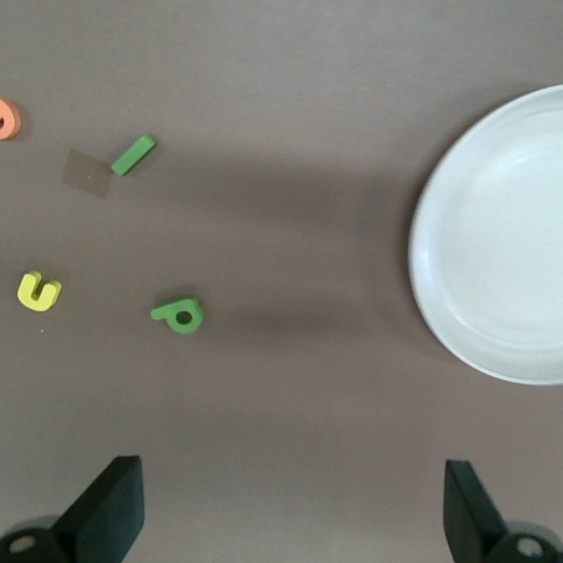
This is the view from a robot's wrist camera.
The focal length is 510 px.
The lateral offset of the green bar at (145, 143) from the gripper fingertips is 10 cm left.
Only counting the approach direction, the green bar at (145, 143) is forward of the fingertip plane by 17 cm.
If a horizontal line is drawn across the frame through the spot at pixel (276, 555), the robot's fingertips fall above it.
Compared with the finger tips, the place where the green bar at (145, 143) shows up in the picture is higher.
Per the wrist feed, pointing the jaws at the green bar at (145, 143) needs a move up.
